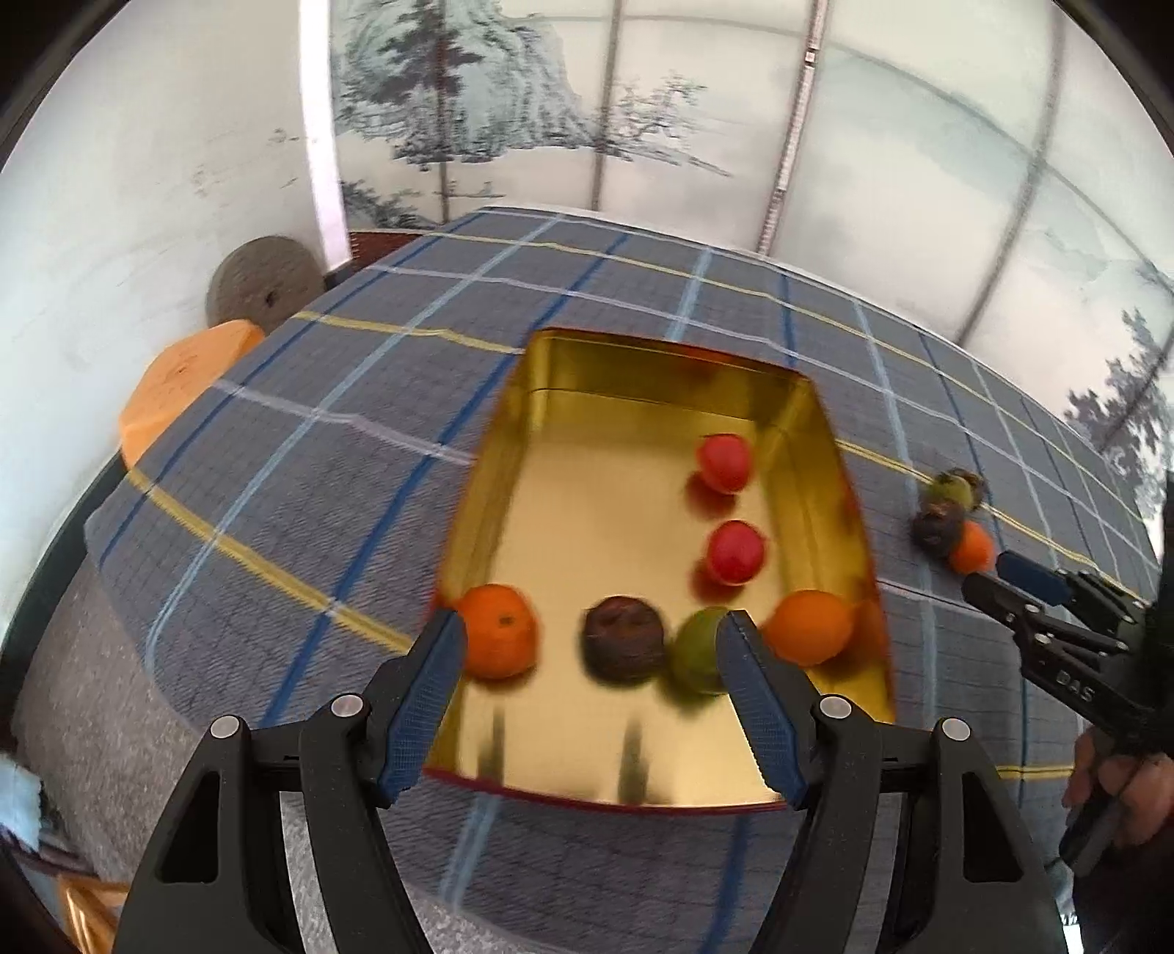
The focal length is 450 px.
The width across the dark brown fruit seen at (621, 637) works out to 3.3 cm.
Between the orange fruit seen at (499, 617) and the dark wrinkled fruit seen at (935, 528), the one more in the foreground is the orange fruit.
